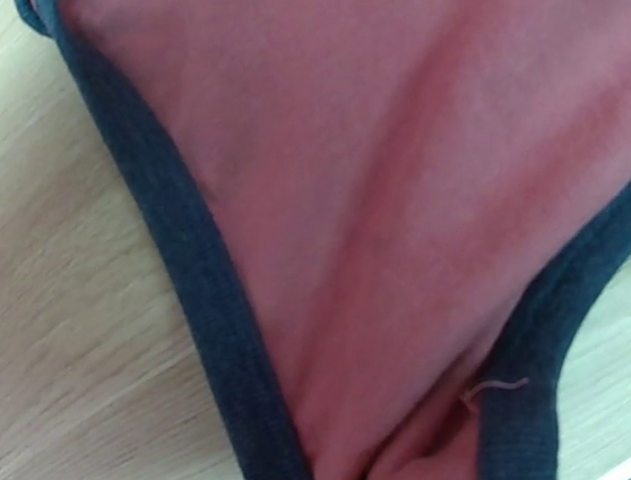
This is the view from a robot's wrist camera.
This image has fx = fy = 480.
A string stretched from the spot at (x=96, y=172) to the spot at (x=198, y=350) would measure 6 centimetres.
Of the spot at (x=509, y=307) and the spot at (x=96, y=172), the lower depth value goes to the spot at (x=509, y=307).
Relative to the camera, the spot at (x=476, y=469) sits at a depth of 8 centimetres.
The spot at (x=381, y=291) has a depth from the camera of 11 centimetres.
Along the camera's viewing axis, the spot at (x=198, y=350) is 12 centimetres out.
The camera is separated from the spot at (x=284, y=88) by 12 centimetres.
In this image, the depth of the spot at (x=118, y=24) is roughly 12 centimetres.
